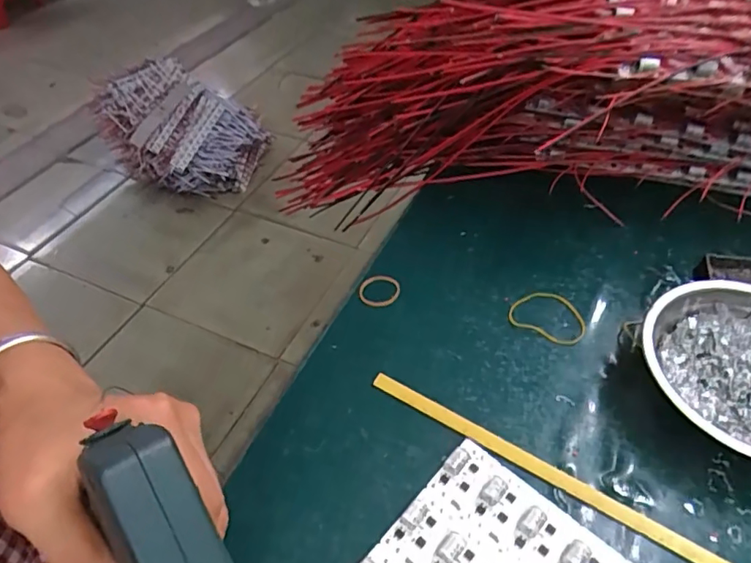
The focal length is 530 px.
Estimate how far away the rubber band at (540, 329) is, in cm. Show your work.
Endpoints: (513, 302), (585, 333)
True size ~ 5.7 cm
Size in the image = sqrt((585 - 513)**2 + (333 - 302)**2) = 78 px
Depth = focal length * true size / size in the image = 530 * 5.7 / 78 = 38.7 cm
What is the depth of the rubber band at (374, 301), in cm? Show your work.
Endpoints: (357, 291), (400, 291)
True size ~ 3.3 cm
Size in the image = 400 - 357 = 43 px
Depth = focal length * true size / size in the image = 530 * 3.3 / 43 = 40.7 cm
